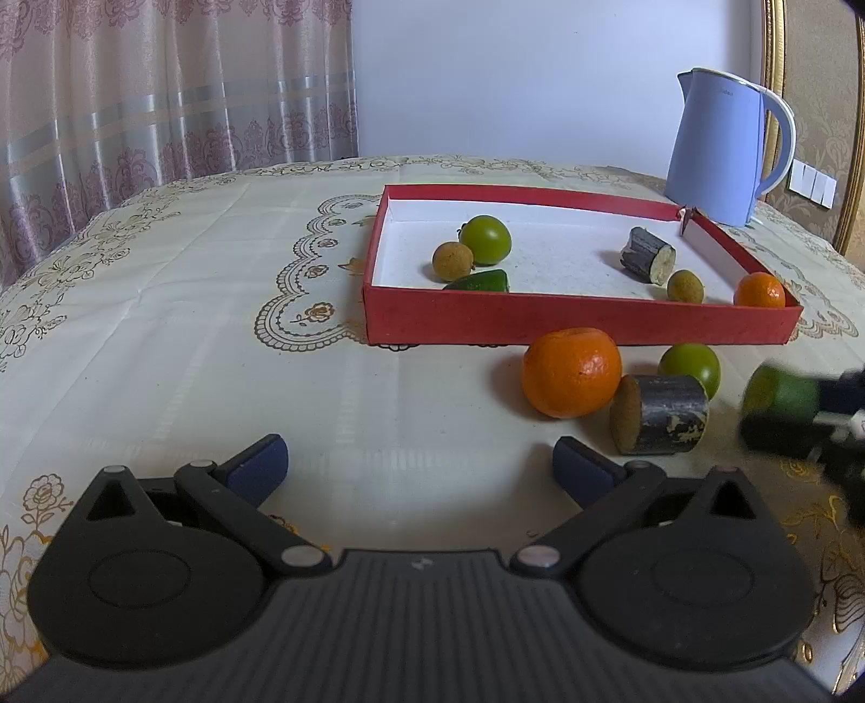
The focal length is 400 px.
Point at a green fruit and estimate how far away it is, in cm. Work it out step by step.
Location: (485, 235)
Endpoints: (471, 219), (501, 259)
Size in the image = sqrt((501 - 471)^2 + (259 - 219)^2) = 50 px
True size: about 3.5 cm
Distance = focal length * true size / size in the image = 400 * 3.5 / 50 = 28.0 cm
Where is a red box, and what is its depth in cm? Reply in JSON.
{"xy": [560, 235], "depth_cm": 33.3}
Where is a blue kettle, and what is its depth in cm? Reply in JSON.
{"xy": [716, 164], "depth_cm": 42.6}
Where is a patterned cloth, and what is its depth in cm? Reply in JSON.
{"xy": [199, 323], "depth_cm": 22.8}
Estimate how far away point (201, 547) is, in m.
0.06
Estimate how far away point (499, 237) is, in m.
0.27
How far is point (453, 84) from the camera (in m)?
1.03
